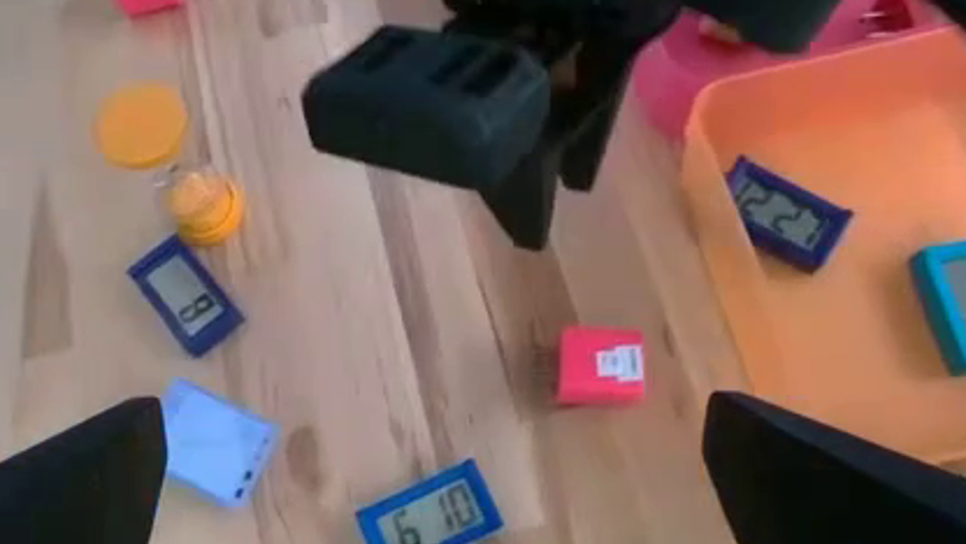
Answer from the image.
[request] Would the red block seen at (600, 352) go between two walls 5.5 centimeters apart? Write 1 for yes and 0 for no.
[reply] 1
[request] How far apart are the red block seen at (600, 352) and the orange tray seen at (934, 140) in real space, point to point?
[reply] About 22.6 centimeters.
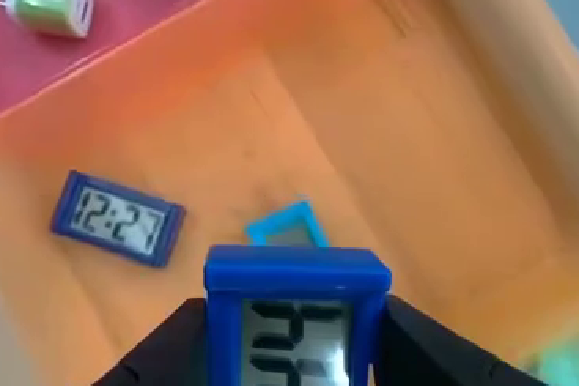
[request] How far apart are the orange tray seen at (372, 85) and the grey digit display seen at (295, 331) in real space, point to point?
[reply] About 20.8 centimeters.
